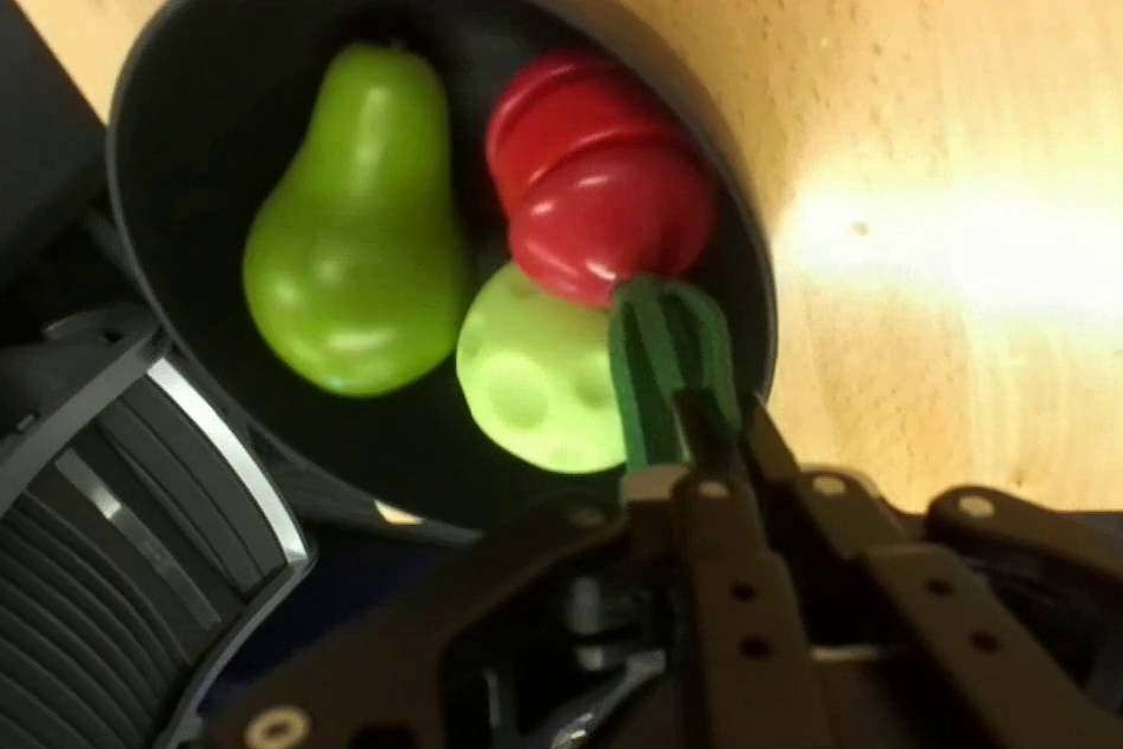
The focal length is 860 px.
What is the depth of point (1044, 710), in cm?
7.7
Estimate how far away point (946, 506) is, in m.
0.121
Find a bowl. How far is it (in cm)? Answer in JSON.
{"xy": [232, 57], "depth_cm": 19.8}
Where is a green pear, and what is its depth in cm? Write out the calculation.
Location: (357, 261)
Edges: (327, 71), (374, 395)
Span in the image = sqrt((374 - 327)^2 + (395 - 71)^2) = 327 px
True span ≈ 8.4 cm
Depth = focal length * true span / span in the image = 860 * 8.4 / 327 = 22.1 cm
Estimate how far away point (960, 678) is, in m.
0.081
